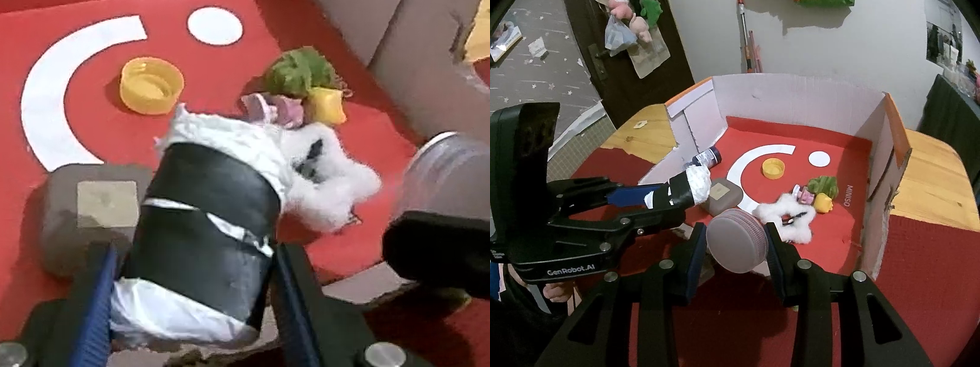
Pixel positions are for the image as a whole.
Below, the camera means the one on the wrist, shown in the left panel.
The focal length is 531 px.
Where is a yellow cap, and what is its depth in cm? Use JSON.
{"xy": [149, 85], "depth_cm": 25.5}
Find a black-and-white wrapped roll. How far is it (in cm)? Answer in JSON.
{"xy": [203, 233], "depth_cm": 11.1}
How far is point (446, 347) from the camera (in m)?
0.192
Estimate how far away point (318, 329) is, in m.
0.084
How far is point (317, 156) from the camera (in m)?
0.233
